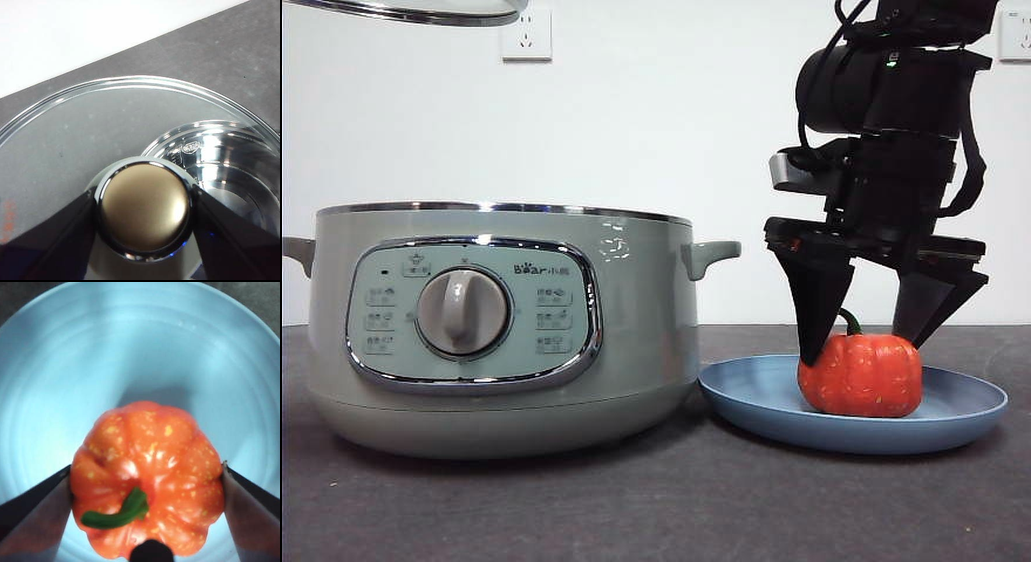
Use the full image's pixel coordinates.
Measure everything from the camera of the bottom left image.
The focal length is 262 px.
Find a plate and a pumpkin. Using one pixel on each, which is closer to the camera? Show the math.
Plate: pixel (131, 352), depth ≈ 16.3 cm
Pumpkin: pixel (148, 457), depth ≈ 11.2 cm
Comparison: 11.2 < 16.3
Closer to the camera: pumpkin
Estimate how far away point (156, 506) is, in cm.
11.4
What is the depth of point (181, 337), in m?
0.16
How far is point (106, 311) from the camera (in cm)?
15.2
